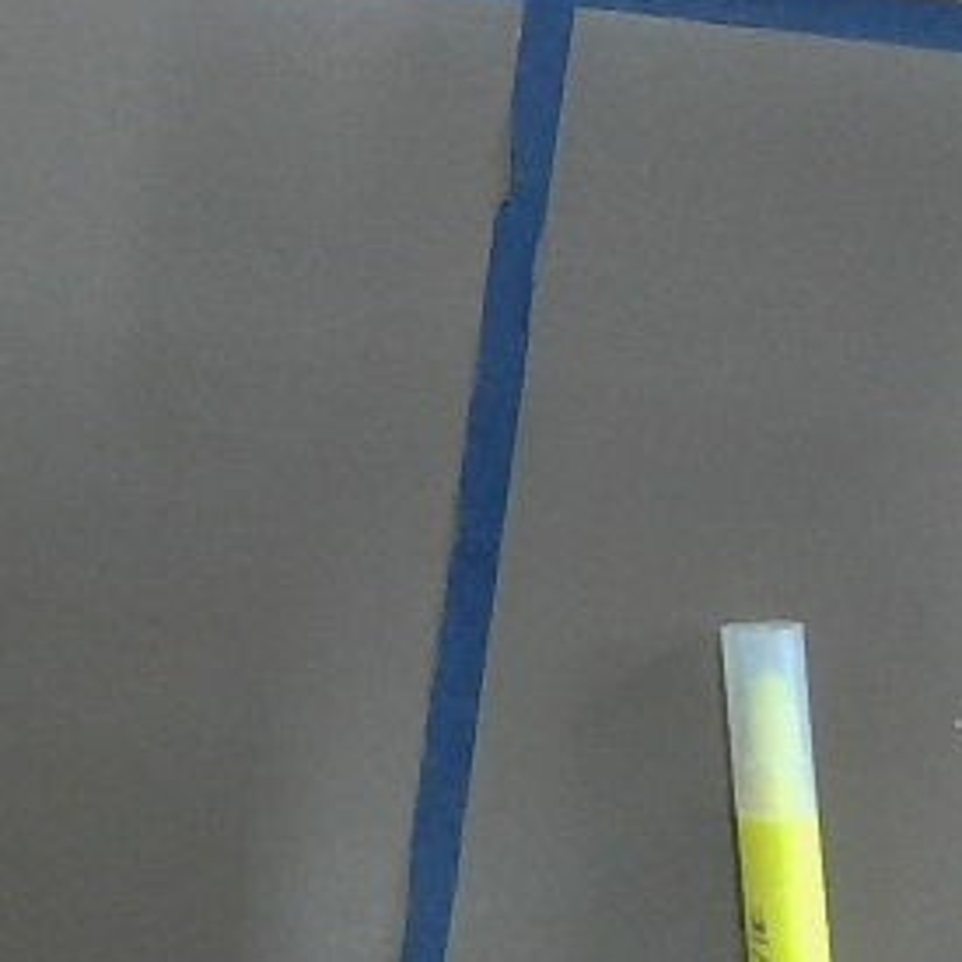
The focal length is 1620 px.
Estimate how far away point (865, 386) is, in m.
0.32
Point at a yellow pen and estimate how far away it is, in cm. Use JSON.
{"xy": [785, 925], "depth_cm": 31.1}
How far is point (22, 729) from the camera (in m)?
0.33
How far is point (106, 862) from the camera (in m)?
0.33
